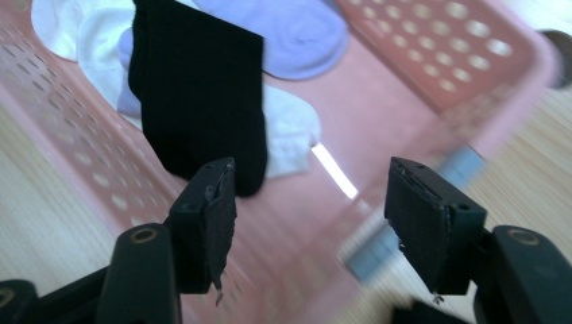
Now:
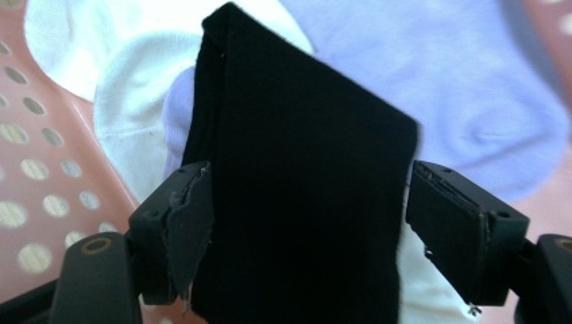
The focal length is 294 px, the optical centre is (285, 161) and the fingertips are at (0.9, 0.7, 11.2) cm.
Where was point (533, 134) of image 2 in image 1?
[326, 32]
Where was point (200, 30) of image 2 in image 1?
[133, 6]
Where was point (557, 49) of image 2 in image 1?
out of view
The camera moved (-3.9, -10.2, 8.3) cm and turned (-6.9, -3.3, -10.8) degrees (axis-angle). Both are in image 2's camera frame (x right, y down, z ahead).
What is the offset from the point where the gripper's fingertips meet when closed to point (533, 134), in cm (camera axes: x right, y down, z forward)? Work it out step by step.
Same point in image 1: (326, 32)
Lens distortion: small
Without the rotation = (326, 32) rotated by (6.9, 3.3, 10.8) degrees = (375, -2)
Parallax in x = 375 - 533 = -158 px
Pixels from centre = 375 - 285 = 90 px
Depth = (focal length * move right - pixels from centre * move ahead) / parallax = (294 * (-3.9) - 90 * 8.3) / (-158) = (-1146.6 - 747) / (-158) = -1893.6 / (-158) = 12.0 cm
Right of the camera = (x - centre x) * depth / focal length = (533 - 285) * 12.0 / 294 = 10.1 cm
Down from the camera = (y - centre y) * depth / focal length = (134 - 161) * 12.0 / 294 = -1.1 cm
From the fingertips = (right, down, depth) - fingertips = (10.1, -1.1, 12.0) - (0.9, 0.7, 11.2) = (9.2, -1.8, 0.8) cm
If I closed now, would that point be between the fingertips? no
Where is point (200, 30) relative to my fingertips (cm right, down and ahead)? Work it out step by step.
Same point in image 1: (133, 6)
Lens distortion: small
Without the rotation = (133, 6) rotated by (6.9, 3.3, 10.8) degrees = (179, -64)
Parallax in y = -64 - 30 = -94 px
Pixels from centre = -64 - 161 = -225 px
Depth = (focal length * move down - pixels from centre * move ahead) / parallax = (294 * (-10.2) - (-225) * 8.3) / (-94) = (-2998.8 - (-1867.5)) / (-94) = -1131.3 / (-94) = 12.0 cm
Right of the camera = (x - centre x) * depth / focal length = (200 - 285) * 12.0 / 294 = -3.5 cm
Down from the camera = (y - centre y) * depth / focal length = (30 - 161) * 12.0 / 294 = -5.3 cm
From the fingertips = (right, down, depth) - fingertips = (-3.5, -5.3, 12.0) - (0.9, 0.7, 11.2) = (-4.4, -6.0, 0.8) cm
If I closed now, would that point be between the fingertips? no
